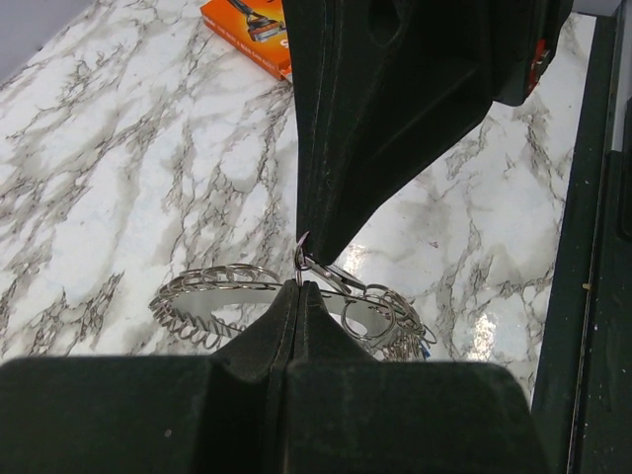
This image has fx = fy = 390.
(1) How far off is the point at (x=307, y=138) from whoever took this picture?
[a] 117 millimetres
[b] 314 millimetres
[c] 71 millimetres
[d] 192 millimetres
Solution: [a]
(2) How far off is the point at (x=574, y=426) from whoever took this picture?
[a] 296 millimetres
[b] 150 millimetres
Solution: [a]
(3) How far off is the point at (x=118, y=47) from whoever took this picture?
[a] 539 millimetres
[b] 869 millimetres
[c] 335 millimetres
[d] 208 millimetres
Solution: [a]
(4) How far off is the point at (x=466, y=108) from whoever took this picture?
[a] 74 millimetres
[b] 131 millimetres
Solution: [b]
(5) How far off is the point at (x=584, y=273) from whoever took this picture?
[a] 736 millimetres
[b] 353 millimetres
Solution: [b]
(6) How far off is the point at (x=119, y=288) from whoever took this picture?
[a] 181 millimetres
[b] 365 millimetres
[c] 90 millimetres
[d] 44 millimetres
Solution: [b]
